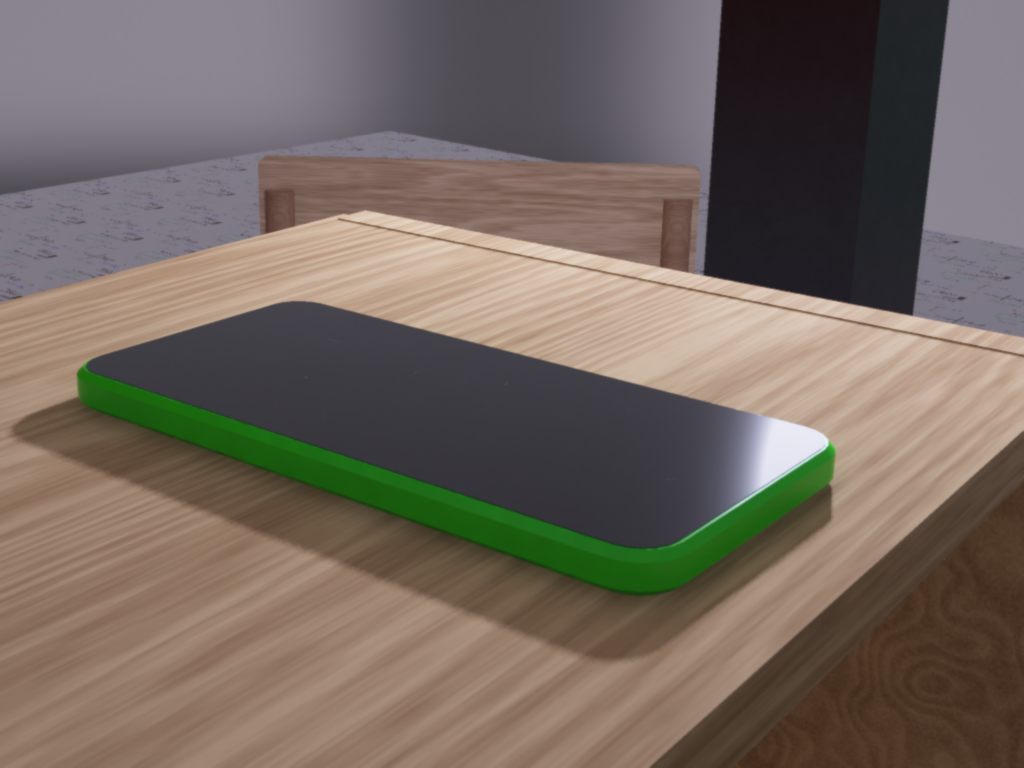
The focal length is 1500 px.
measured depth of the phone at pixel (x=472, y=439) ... 28 centimeters
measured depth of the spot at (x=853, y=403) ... 32 centimeters
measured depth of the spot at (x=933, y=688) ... 39 centimeters
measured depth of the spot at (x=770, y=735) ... 43 centimeters
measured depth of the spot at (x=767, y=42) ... 331 centimeters
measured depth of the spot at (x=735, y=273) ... 351 centimeters
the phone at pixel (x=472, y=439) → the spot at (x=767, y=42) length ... 318 centimeters
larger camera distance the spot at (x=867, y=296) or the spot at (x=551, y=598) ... the spot at (x=867, y=296)
